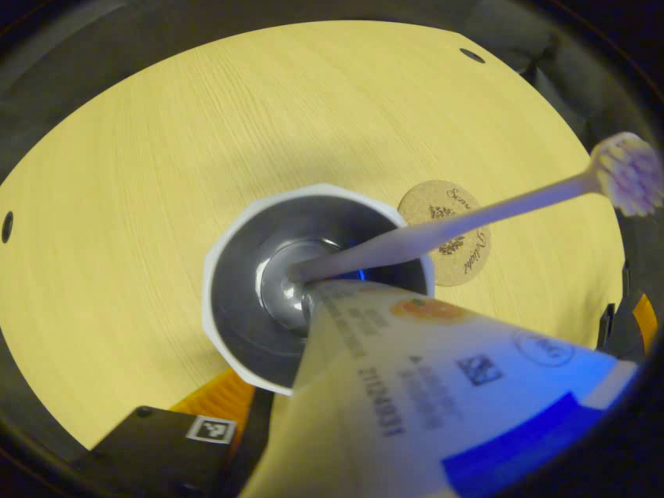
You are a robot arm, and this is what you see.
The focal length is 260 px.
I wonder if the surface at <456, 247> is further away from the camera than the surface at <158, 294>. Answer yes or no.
yes
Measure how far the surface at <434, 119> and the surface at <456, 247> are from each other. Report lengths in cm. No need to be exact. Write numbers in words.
eighteen centimetres
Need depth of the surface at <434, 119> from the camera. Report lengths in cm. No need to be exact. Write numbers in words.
twenty-five centimetres
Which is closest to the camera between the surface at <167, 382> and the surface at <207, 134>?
the surface at <167, 382>
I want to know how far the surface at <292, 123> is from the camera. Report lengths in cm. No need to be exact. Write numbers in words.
twenty-three centimetres
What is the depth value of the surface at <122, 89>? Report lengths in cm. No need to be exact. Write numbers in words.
twenty-two centimetres
